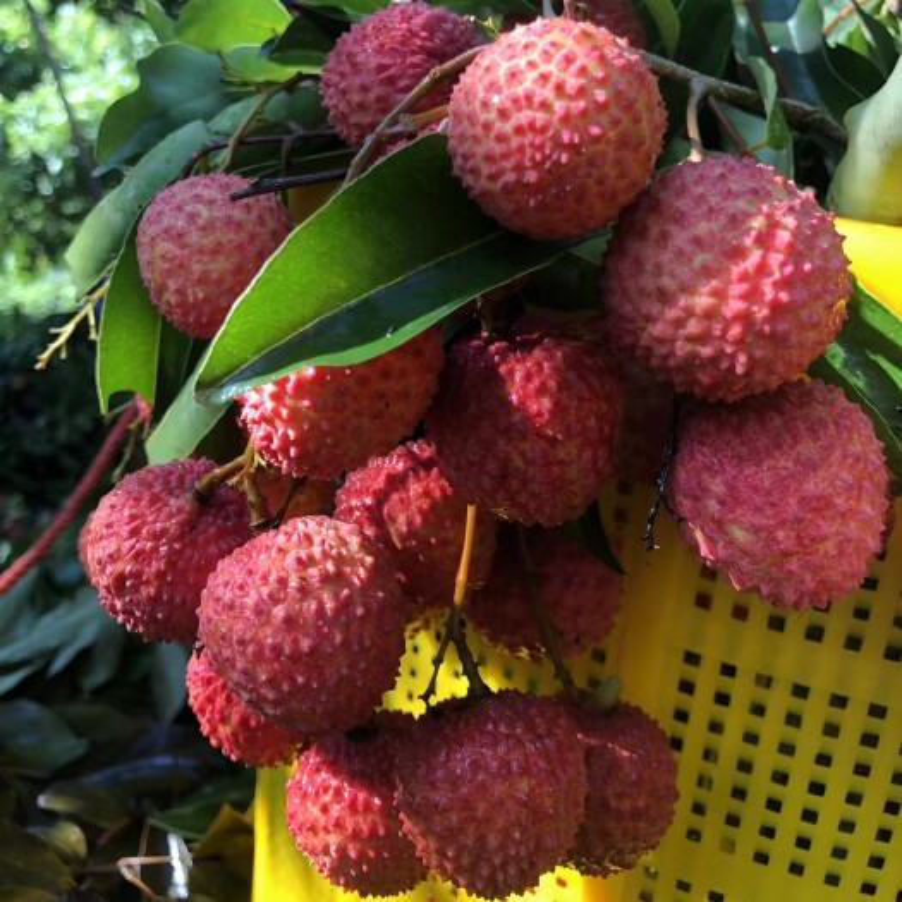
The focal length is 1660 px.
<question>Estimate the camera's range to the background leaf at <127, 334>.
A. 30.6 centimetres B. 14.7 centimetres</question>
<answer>A. 30.6 centimetres</answer>
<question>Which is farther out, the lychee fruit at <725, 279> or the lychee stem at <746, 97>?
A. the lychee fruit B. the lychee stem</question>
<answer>B. the lychee stem</answer>
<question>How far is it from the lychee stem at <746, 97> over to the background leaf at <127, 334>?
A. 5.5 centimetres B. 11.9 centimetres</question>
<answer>B. 11.9 centimetres</answer>
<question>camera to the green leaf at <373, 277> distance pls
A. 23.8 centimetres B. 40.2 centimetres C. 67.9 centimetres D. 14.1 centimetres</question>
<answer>A. 23.8 centimetres</answer>
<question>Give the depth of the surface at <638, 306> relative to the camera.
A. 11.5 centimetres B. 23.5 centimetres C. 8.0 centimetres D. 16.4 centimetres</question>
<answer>B. 23.5 centimetres</answer>
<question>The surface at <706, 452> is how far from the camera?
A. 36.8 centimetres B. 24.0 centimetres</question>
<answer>B. 24.0 centimetres</answer>
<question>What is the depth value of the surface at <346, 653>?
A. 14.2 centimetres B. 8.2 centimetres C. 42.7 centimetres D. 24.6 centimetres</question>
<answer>D. 24.6 centimetres</answer>
